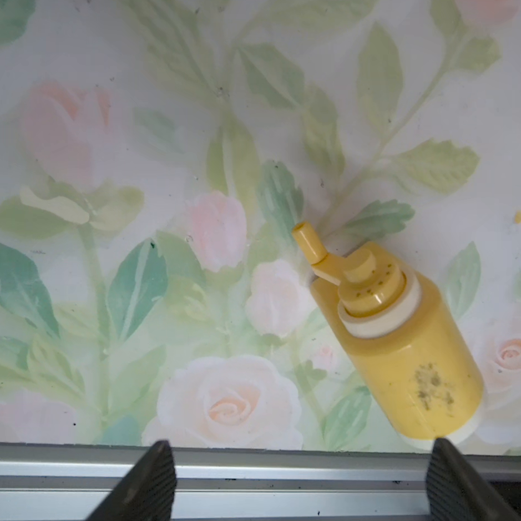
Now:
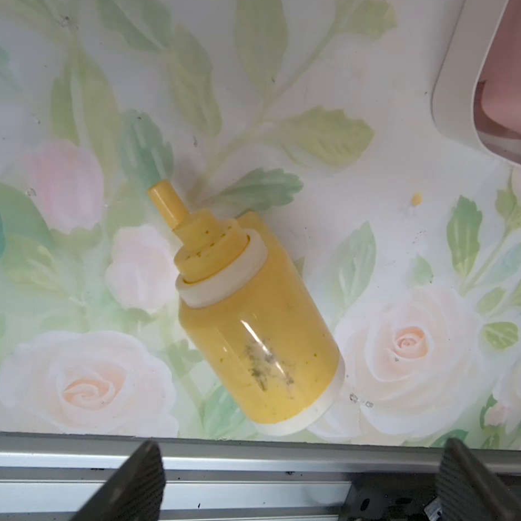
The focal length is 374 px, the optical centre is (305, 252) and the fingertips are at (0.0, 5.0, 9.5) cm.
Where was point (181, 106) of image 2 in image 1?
[311, 152]
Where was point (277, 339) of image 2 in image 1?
[440, 364]
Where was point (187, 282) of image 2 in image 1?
[354, 315]
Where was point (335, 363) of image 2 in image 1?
[481, 383]
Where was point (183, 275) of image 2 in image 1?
[347, 308]
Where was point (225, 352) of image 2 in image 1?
[395, 376]
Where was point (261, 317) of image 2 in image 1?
[428, 346]
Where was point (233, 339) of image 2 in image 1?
[403, 365]
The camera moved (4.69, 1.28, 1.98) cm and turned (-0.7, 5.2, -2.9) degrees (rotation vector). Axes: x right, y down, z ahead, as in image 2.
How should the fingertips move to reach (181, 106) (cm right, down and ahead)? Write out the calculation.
Match in image 1: (311, 152)
Lens distortion: small
Corrected for the turn = (311, 152) rotated by (0.7, -5.2, 2.9) degrees = (282, 146)
Disparity in x = 282 - 181 = 101 px
Pixels from centre = 282 - 305 = -23 px
Depth = (focal length · move right - pixels from centre · move ahead) / disparity = (374 · 4.69 - (-23) · 1.98) / 101 = (1754.06 - (-45.54)) / 101 = 1799.6 / 101 = 17.8 cm
Right of the camera ≈ -5.9 cm
Down from the camera ≈ -6.5 cm
Offset = (right, down, depth) - fingertips = (-5.9, -6.5, 17.8) - (0.0, 5.0, 9.5) = (-5.9, -11.5, 8.3) cm
Would the fingertips close on that exact spot? no
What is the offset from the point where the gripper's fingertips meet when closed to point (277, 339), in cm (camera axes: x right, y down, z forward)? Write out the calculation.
Match in image 1: (440, 364)
Lens distortion: small
Corrected for the turn = (440, 364) rotated by (0.7, -5.2, 2.9) degrees = (397, 362)
Disparity in x = 397 - 277 = 120 px
Pixels from centre = 397 - 305 = 92 px
Depth = (focal length · move right - pixels from centre · move ahead) / disparity = (374 · 4.69 - 92 · 1.98) / 120 = (1754.06 - 182.16) / 120 = 1571.9 / 120 = 13.1 cm
Right of the camera ≈ -1.0 cm
Down from the camera ≈ 2.8 cm
Offset = (right, down, depth) - fingertips = (-1.0, 2.8, 13.1) - (0.0, 5.0, 9.5) = (-1.0, -2.2, 3.6) cm
Would the fingertips close on that exact spot? no
